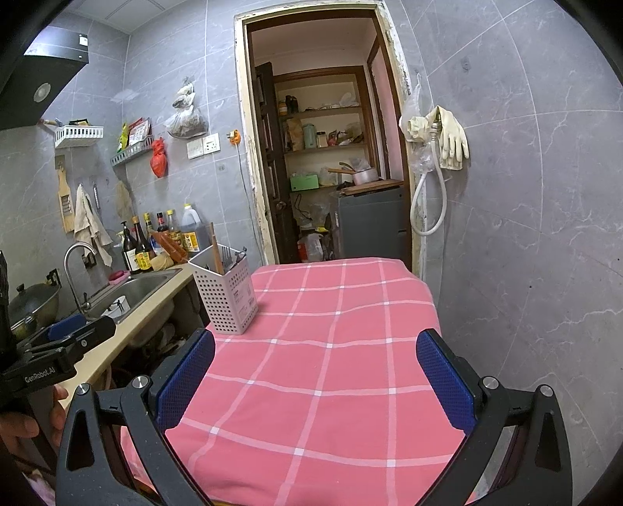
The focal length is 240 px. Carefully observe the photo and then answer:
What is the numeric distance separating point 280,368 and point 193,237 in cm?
85.0

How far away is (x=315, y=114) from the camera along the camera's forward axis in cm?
202.6

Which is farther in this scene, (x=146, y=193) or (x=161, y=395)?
(x=146, y=193)

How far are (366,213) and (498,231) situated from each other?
87.3 cm

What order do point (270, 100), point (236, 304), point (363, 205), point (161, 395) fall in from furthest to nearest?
point (270, 100) > point (363, 205) > point (236, 304) > point (161, 395)

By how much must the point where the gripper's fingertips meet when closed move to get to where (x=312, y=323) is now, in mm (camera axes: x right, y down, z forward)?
(-2, 87, 342)

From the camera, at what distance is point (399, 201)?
1.381 metres

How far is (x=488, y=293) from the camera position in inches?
26.44

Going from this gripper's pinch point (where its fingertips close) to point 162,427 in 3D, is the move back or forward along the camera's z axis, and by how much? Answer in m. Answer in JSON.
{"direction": "back", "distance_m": 0.077}

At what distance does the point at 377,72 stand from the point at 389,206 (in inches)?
50.00

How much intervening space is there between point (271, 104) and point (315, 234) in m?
1.194

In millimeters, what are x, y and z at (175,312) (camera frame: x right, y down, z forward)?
(-686, 251, 1031)

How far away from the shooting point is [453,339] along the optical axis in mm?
970

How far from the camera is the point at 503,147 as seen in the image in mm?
466

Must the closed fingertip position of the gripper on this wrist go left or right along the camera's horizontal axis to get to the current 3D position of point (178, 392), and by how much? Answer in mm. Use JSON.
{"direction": "left", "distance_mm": 51}

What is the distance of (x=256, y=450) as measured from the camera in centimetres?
20.2

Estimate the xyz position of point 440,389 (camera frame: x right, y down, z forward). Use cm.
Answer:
(5.3, 5.3, 7.8)

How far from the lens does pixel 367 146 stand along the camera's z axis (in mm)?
2068

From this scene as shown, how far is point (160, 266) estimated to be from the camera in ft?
3.005

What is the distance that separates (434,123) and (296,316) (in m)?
0.845

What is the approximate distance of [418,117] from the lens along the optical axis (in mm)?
767

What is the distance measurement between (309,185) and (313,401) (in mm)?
2037

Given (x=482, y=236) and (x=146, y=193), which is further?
(x=146, y=193)

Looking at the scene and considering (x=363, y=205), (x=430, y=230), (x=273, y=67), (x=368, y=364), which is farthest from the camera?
(x=273, y=67)

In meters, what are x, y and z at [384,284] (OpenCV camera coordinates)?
(0.171, 0.054, 0.559)

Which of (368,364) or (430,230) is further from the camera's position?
(430,230)

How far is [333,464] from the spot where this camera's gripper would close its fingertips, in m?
0.189
